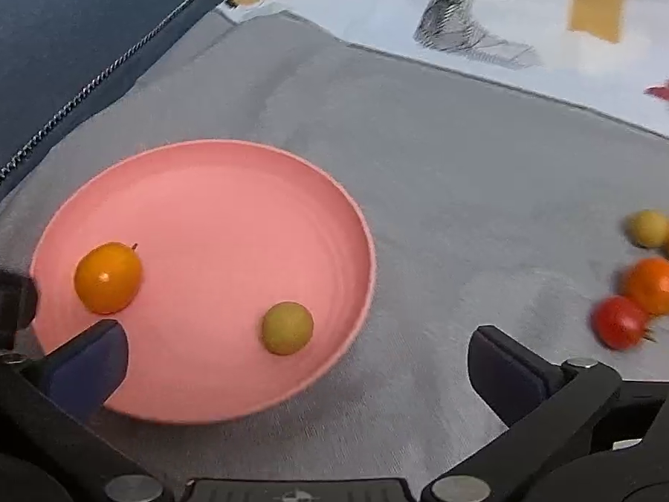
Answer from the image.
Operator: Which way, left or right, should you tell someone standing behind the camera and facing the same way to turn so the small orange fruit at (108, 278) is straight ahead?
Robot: Left.
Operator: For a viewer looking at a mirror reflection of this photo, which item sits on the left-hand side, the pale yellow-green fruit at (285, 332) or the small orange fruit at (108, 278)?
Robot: The pale yellow-green fruit.
